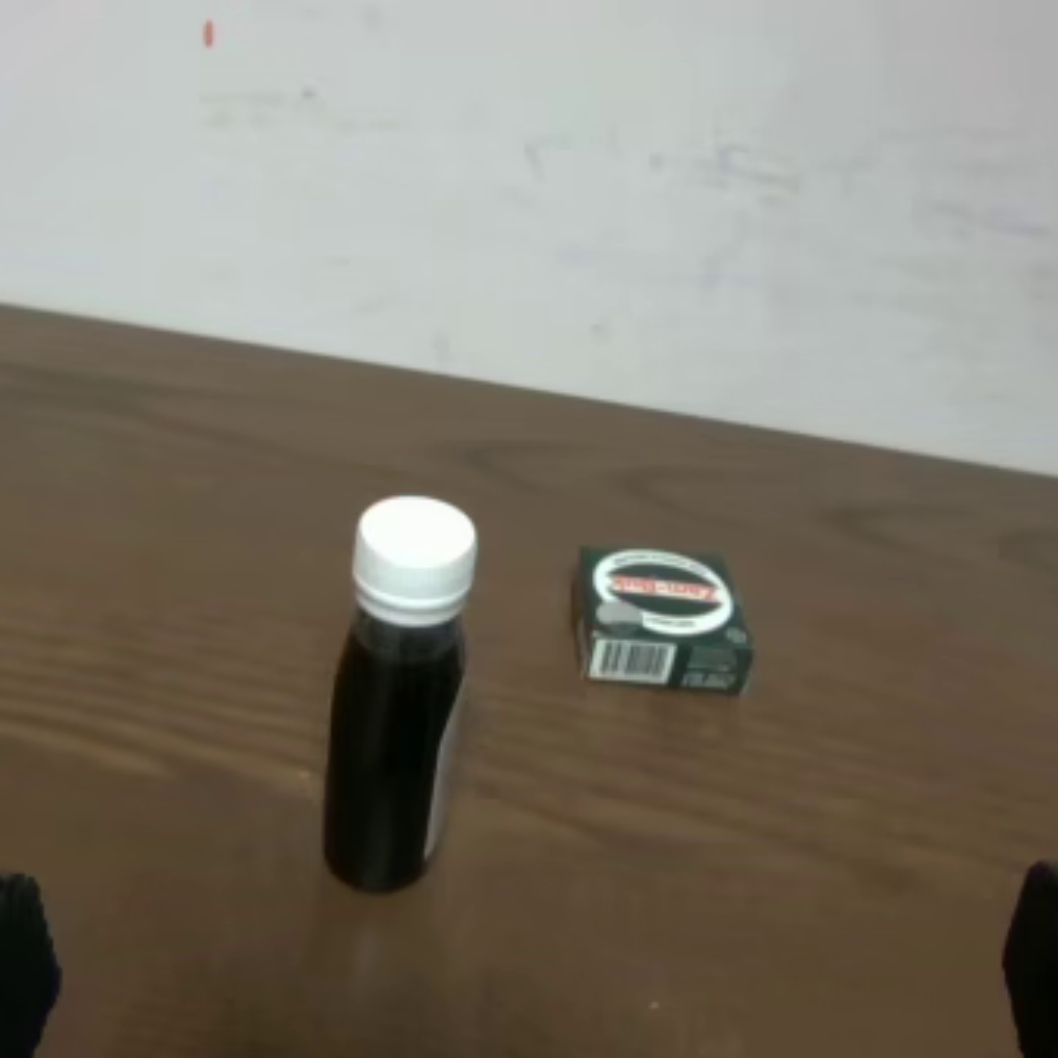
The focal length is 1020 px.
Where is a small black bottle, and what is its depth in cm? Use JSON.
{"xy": [397, 688], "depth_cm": 25.8}
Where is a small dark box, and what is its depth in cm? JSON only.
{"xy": [663, 628], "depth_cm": 37.9}
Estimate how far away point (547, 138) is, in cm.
53.5
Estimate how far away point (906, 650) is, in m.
0.44
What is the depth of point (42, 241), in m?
0.58
